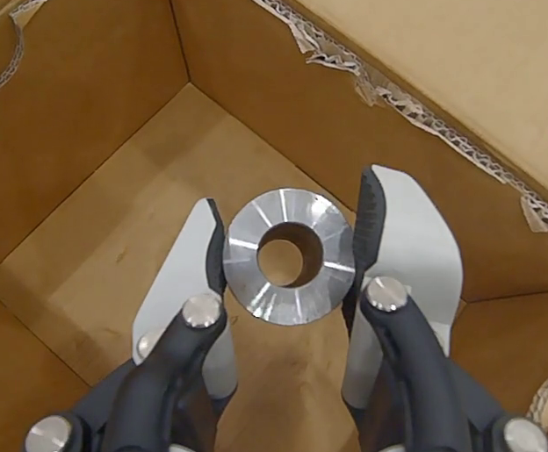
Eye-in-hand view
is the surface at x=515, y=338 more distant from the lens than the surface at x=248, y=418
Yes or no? no
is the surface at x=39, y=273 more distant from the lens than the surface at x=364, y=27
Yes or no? yes
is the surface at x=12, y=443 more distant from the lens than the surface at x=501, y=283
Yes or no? no
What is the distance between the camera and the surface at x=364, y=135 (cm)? 23.6 centimetres from the camera.
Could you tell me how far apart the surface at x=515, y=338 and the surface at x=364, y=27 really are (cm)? About 19.0 centimetres apart.
